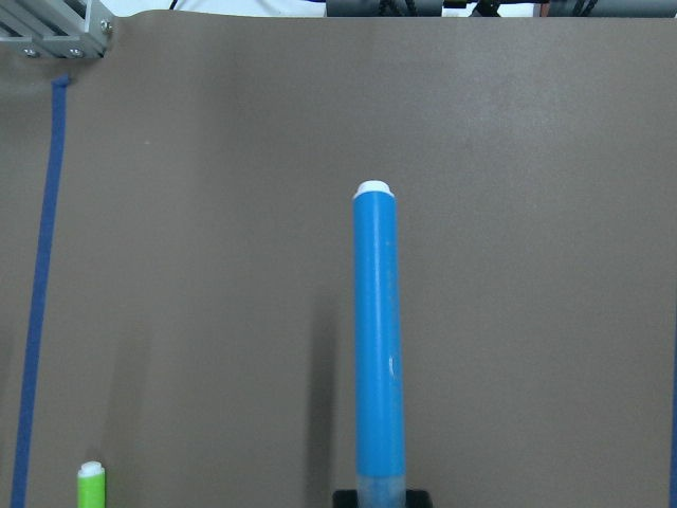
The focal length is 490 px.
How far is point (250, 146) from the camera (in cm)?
31.8
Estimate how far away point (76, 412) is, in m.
0.32
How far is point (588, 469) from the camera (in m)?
0.28
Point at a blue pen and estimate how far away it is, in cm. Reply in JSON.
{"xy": [382, 487], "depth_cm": 14.1}
